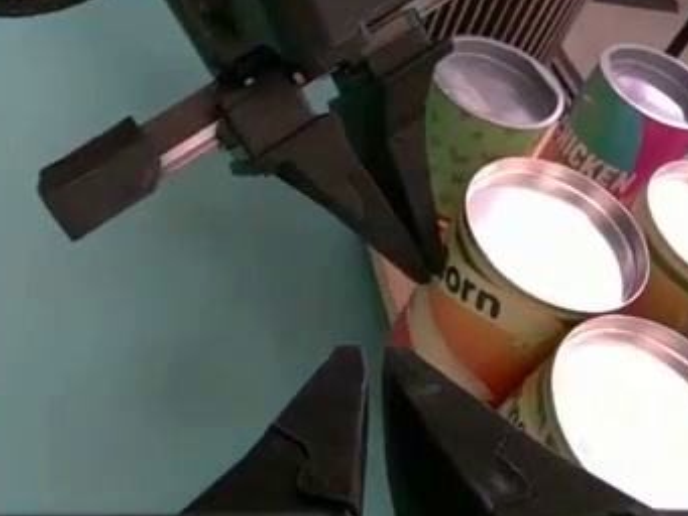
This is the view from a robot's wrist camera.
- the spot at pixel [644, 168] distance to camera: 32.9 centimetres
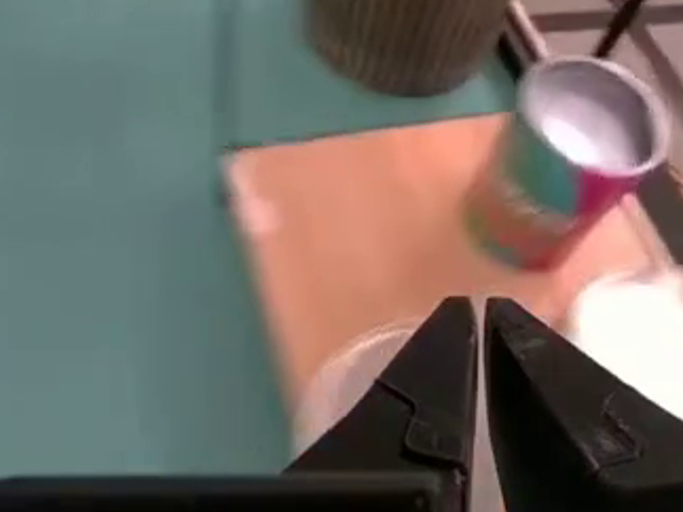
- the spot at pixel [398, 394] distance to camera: 7.4 centimetres
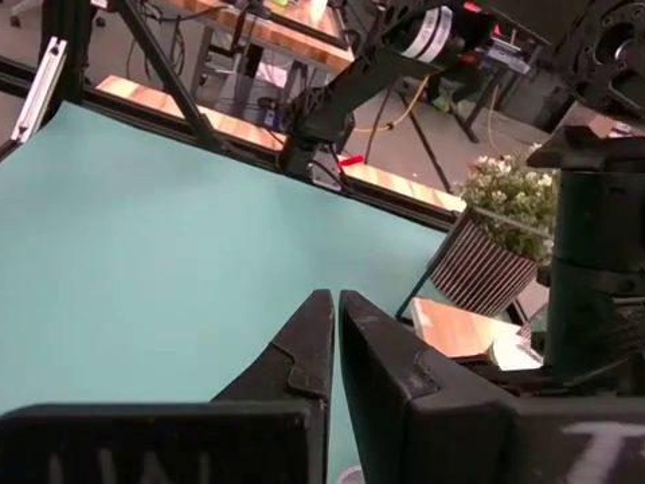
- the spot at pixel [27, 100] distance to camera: 55.3 centimetres
